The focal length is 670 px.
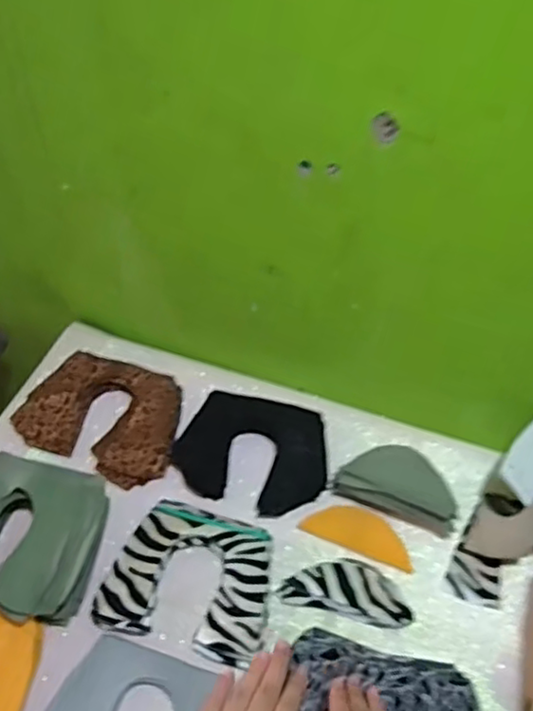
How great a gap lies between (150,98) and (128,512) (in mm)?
398

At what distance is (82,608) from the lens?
0.615 metres

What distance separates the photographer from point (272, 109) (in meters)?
0.553

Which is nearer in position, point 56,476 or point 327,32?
point 327,32

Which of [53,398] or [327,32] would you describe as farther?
[53,398]

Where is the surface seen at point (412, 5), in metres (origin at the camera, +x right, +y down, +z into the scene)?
(0.094, -0.225, 0.461)

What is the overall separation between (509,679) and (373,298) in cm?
36.3

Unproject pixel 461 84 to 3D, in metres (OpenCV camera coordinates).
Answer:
(0.136, -0.187, 0.494)

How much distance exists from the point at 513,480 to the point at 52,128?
0.542 m

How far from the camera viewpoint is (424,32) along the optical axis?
474 millimetres

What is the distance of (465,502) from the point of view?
0.684 meters

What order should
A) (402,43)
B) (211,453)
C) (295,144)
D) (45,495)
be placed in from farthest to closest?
(211,453) > (45,495) > (295,144) > (402,43)

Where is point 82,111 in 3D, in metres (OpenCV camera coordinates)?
(-0.169, -0.219, 0.627)

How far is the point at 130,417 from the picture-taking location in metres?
0.740

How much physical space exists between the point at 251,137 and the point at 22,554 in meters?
0.417

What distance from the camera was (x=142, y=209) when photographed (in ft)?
2.260

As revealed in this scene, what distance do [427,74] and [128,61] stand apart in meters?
0.247

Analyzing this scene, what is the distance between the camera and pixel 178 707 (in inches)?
21.77

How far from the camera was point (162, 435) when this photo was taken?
0.724 metres

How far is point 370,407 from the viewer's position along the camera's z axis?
78.1cm

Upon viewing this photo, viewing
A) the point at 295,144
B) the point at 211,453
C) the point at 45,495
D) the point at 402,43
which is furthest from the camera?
the point at 211,453

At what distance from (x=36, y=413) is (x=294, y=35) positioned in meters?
0.454
